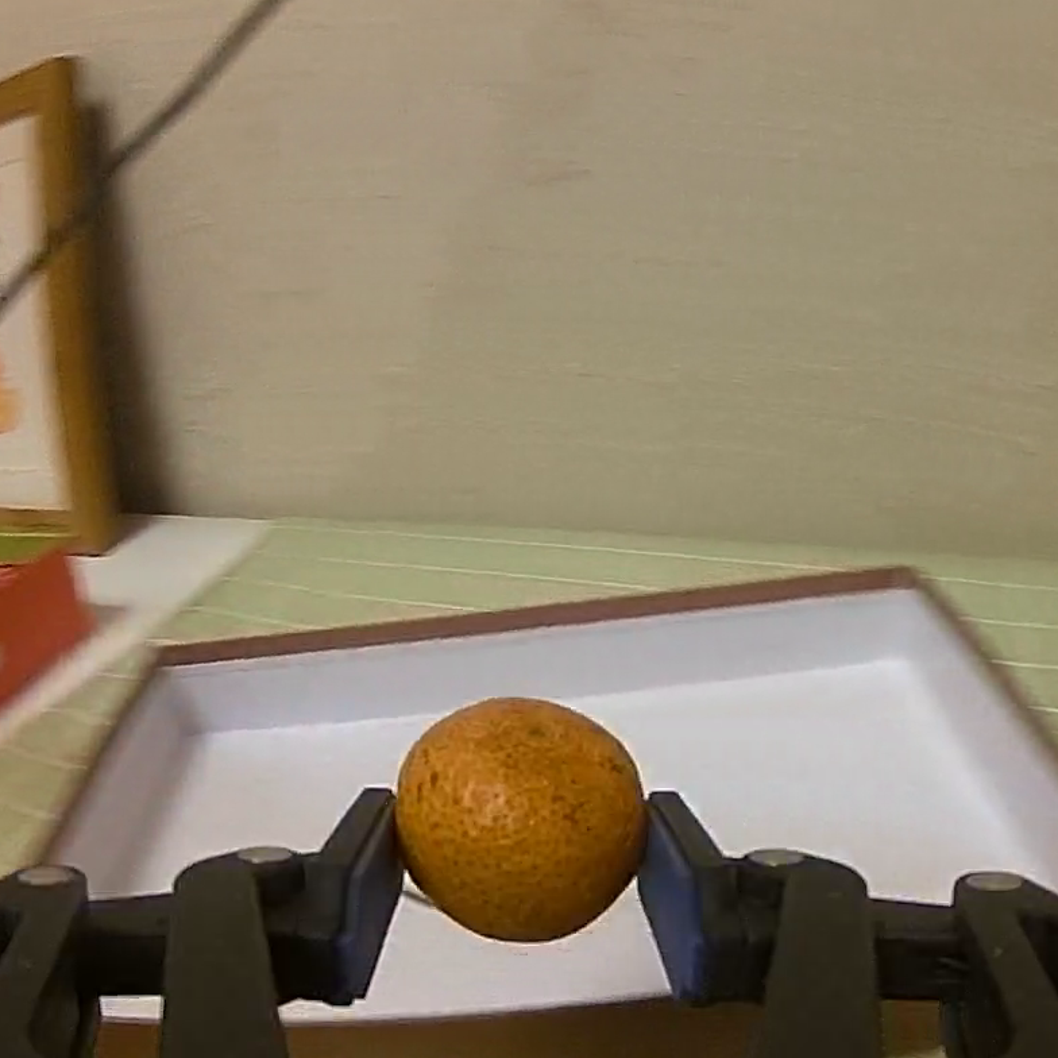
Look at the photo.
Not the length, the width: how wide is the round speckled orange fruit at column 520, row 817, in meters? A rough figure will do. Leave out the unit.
0.03
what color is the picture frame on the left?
golden brown
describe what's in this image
A gripper holds a speckled orange fruit over a shallow white-lined box with a brown rim, with part of a picture frame and a red object at the left against a beige wall.
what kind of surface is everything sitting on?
A pale green surface with thin white stripes, up against a plain beige wall.
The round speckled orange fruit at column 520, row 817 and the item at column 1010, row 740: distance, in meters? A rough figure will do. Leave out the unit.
0.25
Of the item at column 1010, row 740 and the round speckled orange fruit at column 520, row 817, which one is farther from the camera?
item at column 1010, row 740
